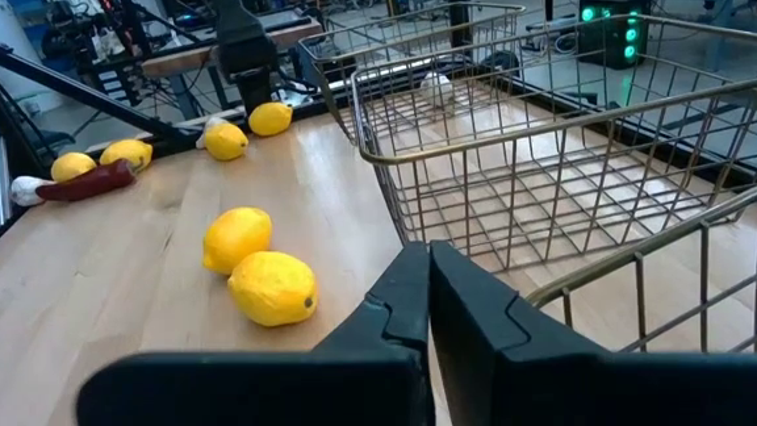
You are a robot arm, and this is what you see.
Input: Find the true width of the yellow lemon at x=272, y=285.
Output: I'd put it at 57 millimetres.
